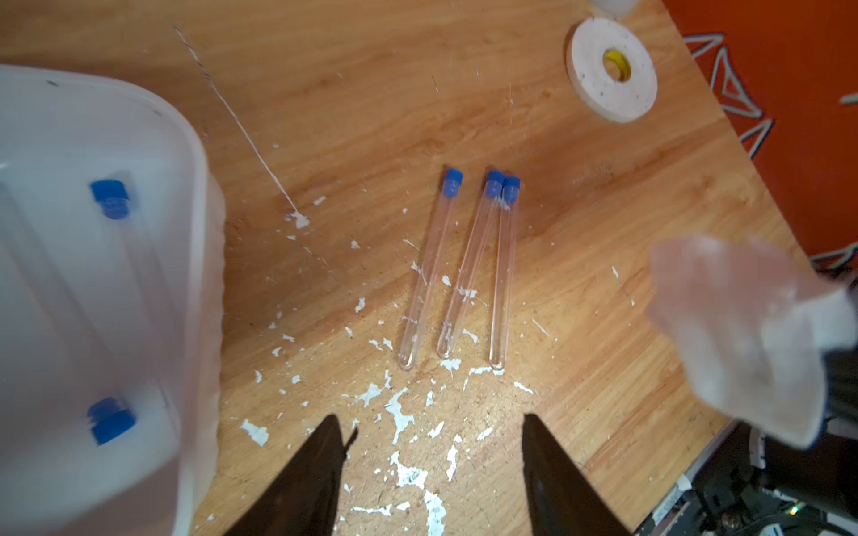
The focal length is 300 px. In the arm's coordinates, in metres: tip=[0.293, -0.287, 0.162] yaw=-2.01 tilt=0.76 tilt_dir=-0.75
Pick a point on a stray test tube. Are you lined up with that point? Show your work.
Stray test tube: at (514, 183)
Where the gripper would land if lowered straight down: (383, 378)
Offset right in the picture ≈ 0.111 m
Offset up in the picture ≈ 0.156 m
Picture right, in the arm's axes = (cos(yaw), sin(yaw)) = (cos(-2.01), sin(-2.01)) = (-0.425, -0.905)
Picture up, in the arm's axes = (-sin(yaw), cos(yaw)) = (0.905, -0.425)
Move = offset right × picture right + offset up × picture up = 0.111 × (-0.425, -0.905) + 0.156 × (0.905, -0.425) = (0.094, -0.167) m
New position = tip + move = (0.293, -0.287) + (0.094, -0.167) = (0.387, -0.454) m
Distance to move = √(0.094² + (-0.167)²) = 0.192 m
Lined up (within 0.02 m)? 0.192 ≥ 0.02, so no
